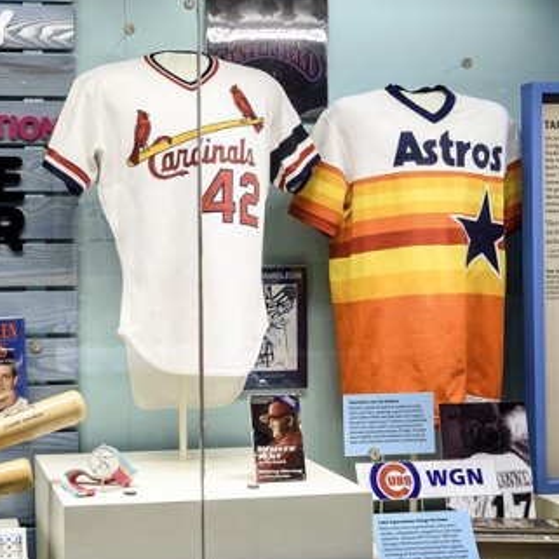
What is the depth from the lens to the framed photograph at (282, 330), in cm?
235.5
